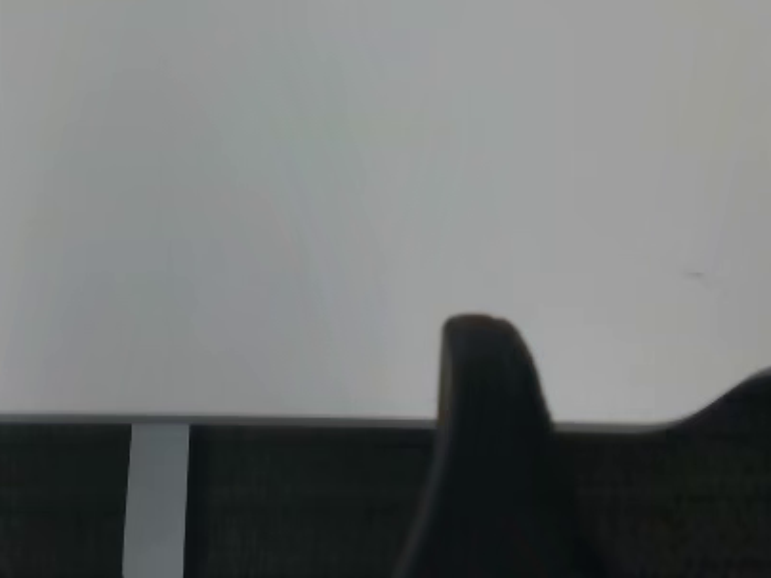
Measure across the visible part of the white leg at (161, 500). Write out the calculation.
Actual size ~ 6.1 cm
Endpoints: (126, 499), (185, 501)
Apparent size = sqrt((185 - 126)**2 + (501 - 499)**2) = 59 px
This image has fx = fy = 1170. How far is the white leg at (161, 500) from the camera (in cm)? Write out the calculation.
Depth = focal length * actual size / apparent size = 1170 * 6.1 / 59 = 121.0 cm
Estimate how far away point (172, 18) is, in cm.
53.8
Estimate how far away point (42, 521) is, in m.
1.229
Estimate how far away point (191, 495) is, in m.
1.236
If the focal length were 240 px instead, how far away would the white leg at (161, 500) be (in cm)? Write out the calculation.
Depth = focal length * actual size / apparent size = 240 * 6.1 / 59 = 24.8 cm
